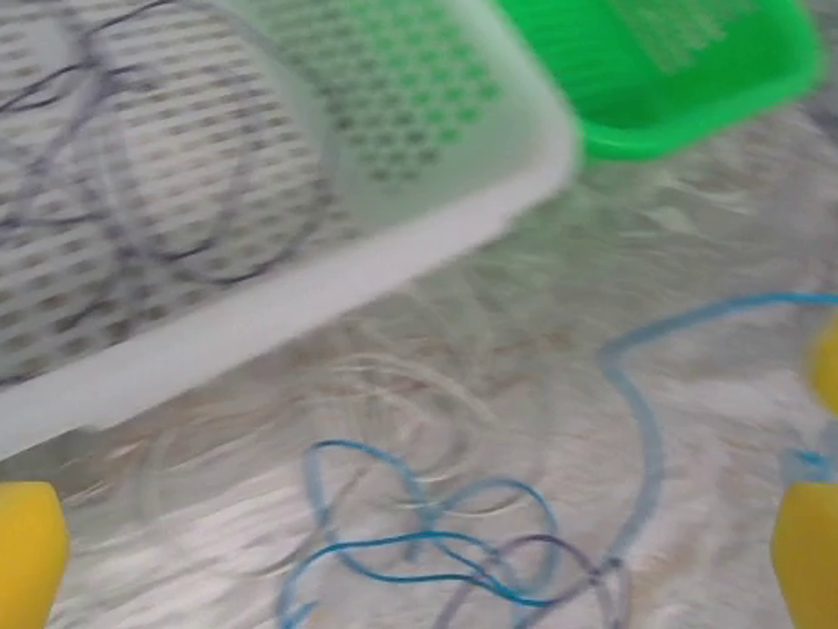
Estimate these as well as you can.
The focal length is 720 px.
the white basket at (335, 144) lateral offset from the gripper axis (mm; use signs: + is left): 39
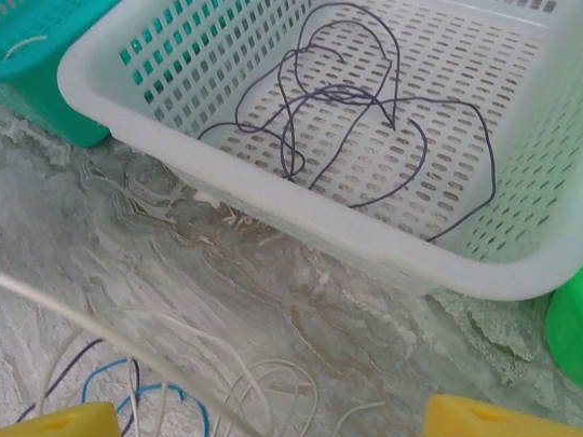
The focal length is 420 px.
the green basket at (578, 326) lateral offset from the gripper axis (mm; positive means left): -113
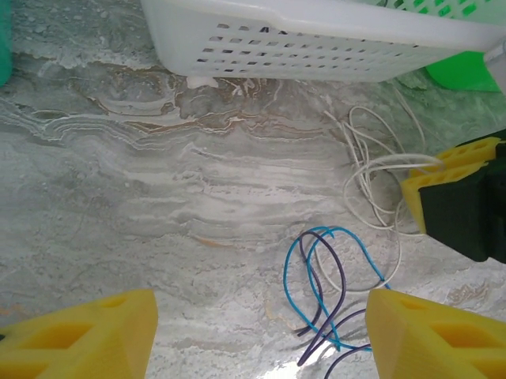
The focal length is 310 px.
the white basket at (356, 53) lateral offset from the gripper axis (mm; use signs: + is left): -58
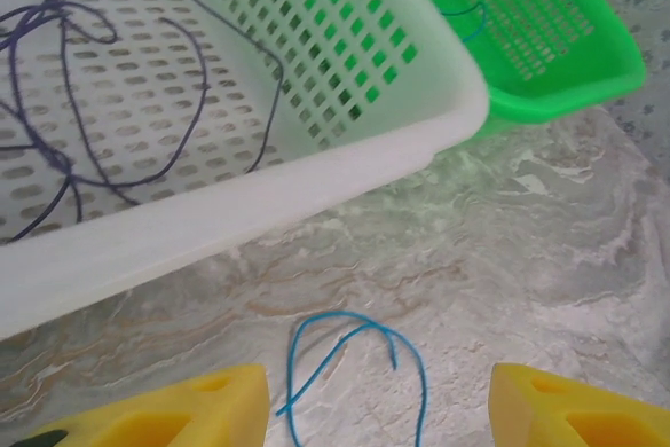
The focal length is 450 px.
the green basket at (553, 49) lateral offset from the gripper axis (mm; use signs: + is left): -157
